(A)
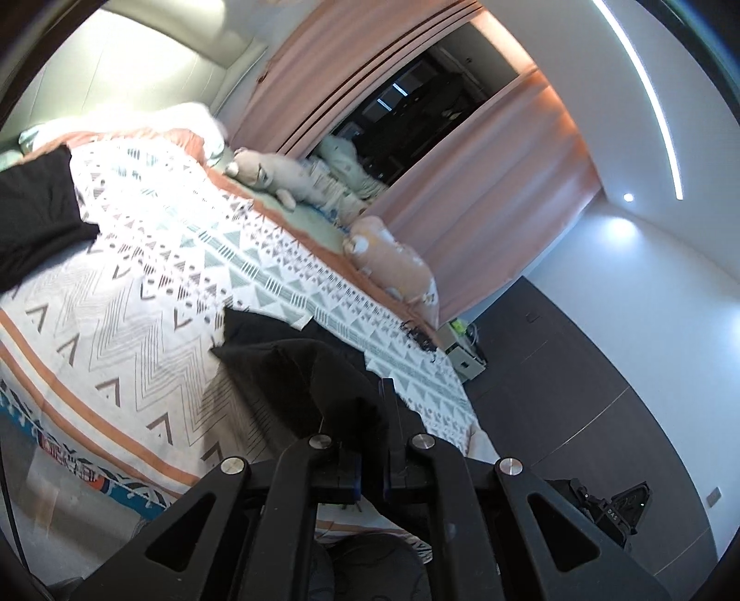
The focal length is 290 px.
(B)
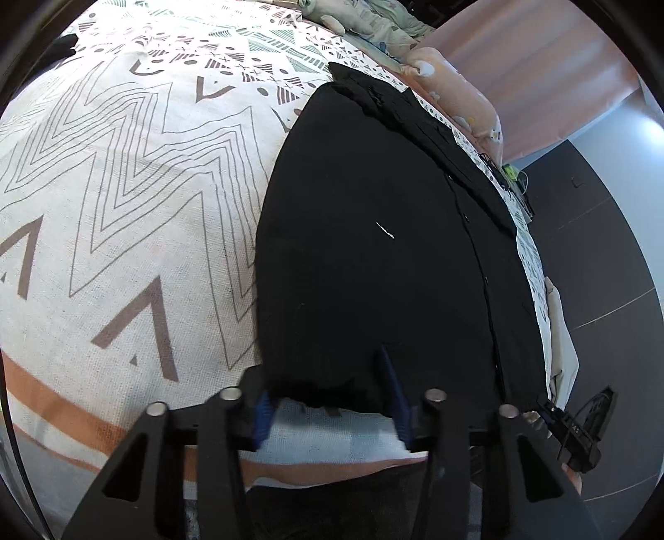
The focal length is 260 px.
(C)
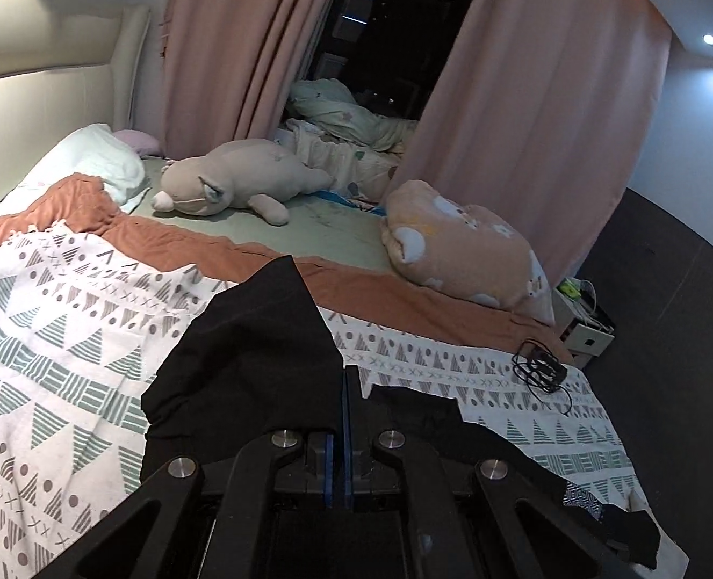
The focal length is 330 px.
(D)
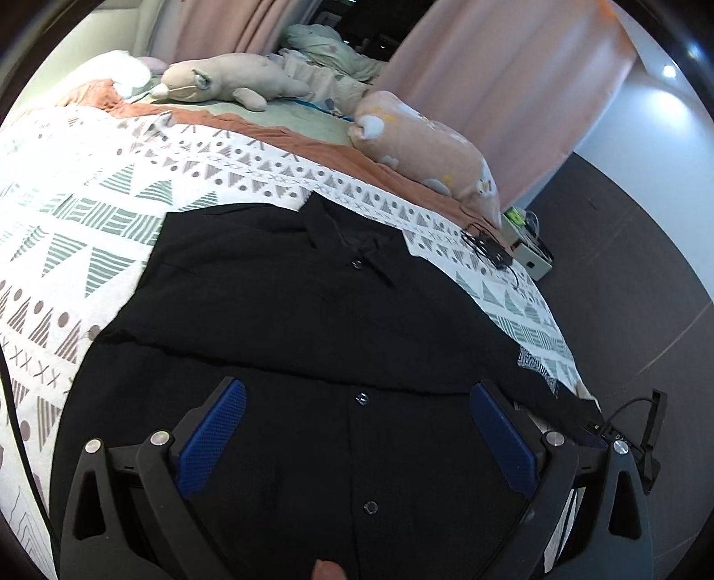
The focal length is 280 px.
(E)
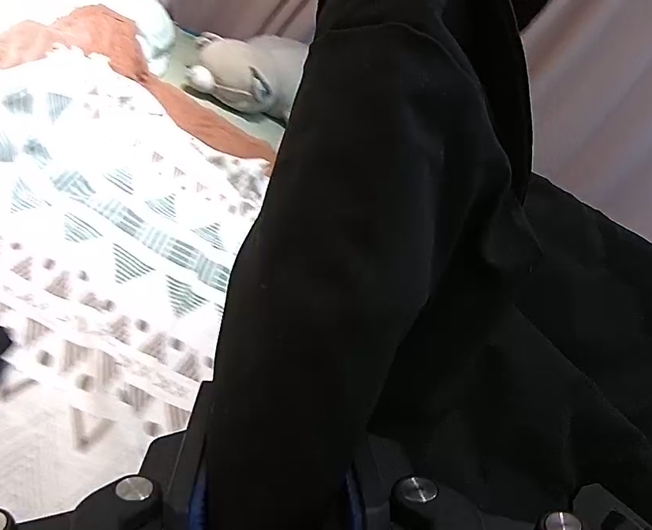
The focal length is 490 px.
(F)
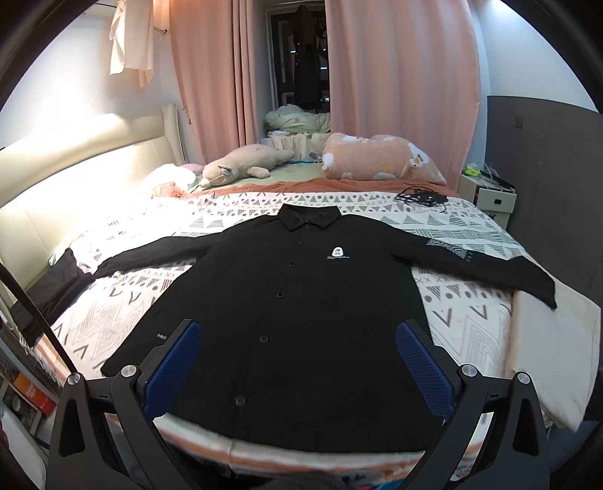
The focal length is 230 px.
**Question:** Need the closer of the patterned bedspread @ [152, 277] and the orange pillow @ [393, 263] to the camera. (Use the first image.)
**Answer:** The patterned bedspread.

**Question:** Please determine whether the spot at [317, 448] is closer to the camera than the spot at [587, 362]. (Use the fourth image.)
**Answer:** Yes.

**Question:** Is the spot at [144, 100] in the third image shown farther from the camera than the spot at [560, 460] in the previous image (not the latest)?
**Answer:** Yes.

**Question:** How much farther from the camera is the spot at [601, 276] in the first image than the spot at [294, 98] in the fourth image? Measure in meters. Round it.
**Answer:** 0.7m.

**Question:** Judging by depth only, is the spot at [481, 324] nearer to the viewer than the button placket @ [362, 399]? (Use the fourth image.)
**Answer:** No.

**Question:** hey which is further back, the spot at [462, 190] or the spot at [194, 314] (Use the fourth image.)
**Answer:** The spot at [462, 190].

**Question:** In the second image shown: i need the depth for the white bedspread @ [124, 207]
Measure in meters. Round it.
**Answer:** 0.1m.

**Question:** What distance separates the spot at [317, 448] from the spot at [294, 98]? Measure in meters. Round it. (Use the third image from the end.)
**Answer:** 1.2m.

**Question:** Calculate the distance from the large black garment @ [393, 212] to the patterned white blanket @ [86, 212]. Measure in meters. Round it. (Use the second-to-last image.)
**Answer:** 0.6m.

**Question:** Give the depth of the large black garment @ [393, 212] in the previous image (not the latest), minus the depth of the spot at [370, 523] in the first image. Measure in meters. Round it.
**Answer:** -0.3m.

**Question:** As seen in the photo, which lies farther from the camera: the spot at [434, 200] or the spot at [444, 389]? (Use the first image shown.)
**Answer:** The spot at [434, 200].

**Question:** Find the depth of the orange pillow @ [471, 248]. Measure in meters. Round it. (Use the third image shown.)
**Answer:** 0.9m.

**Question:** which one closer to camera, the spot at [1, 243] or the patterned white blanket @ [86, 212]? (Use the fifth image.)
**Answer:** The spot at [1, 243].

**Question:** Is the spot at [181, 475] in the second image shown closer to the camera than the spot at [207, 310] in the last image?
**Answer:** Yes.

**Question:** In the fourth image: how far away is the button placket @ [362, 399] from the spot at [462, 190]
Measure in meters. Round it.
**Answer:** 0.8m.

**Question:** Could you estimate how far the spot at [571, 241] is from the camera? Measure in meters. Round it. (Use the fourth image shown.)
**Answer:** 1.2m.

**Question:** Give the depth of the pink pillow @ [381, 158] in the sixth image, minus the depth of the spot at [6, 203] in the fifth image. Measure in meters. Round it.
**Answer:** 0.6m.

